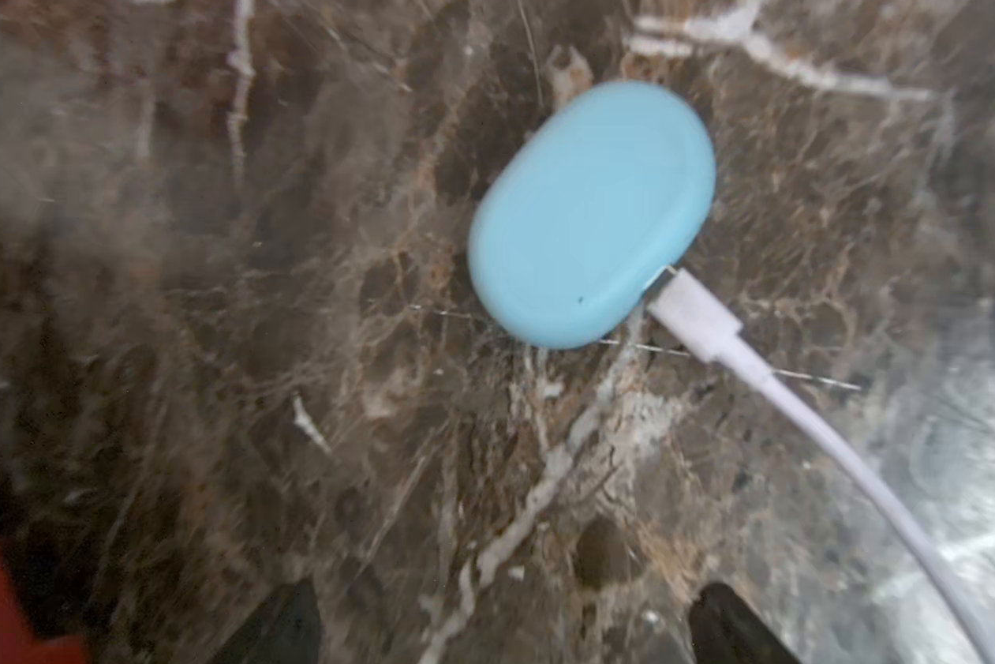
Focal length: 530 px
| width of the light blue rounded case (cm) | 4 |
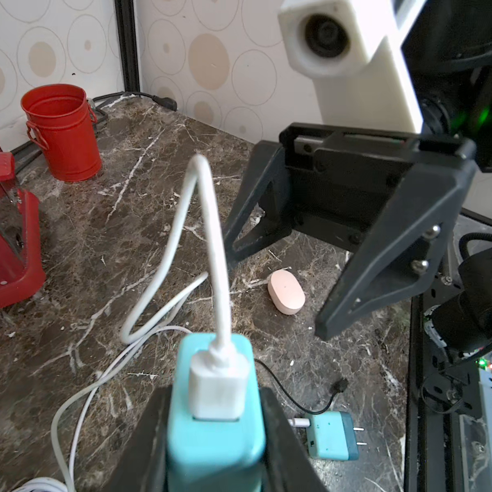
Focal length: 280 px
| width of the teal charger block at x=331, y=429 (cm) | 5 |
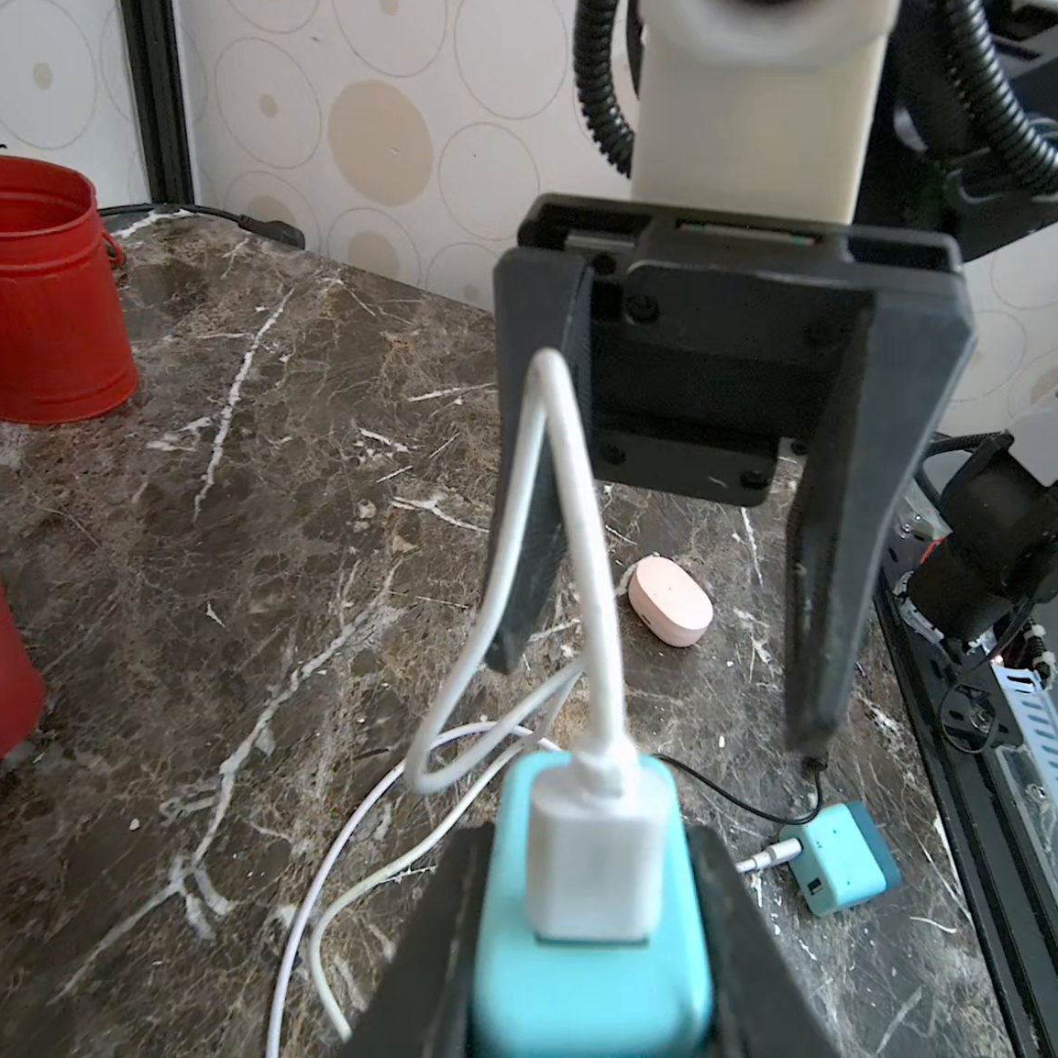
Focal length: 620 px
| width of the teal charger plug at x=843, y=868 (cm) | 5 |
